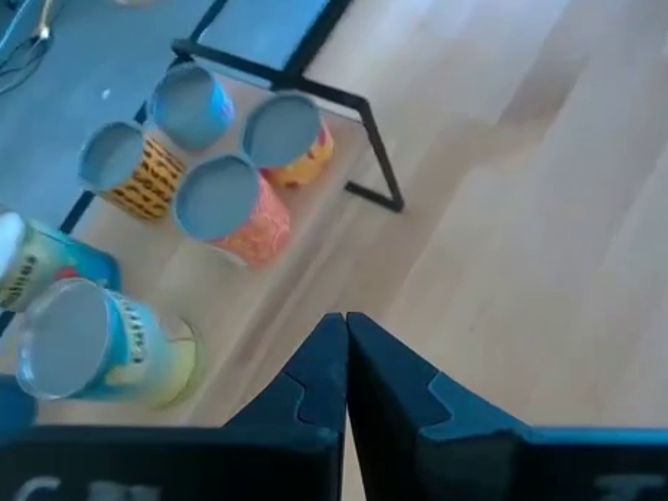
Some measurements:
1. Quick one: depth of the spot at (489, 81), in centimetres? No need to be exact.
The camera is 51 cm from the spot at (489, 81).
2. What's the camera depth reading for the spot at (623, 335), in centimetres? No need to be exact.
Looks like 40 cm.
3. Which one is farther, camera-wise: the spot at (599, 441) or the spot at (494, 210)?
That's the spot at (494, 210).
4. Check whether the distance from the camera to the spot at (289, 273) exceeds 10 cm. Reply YES or NO.
YES
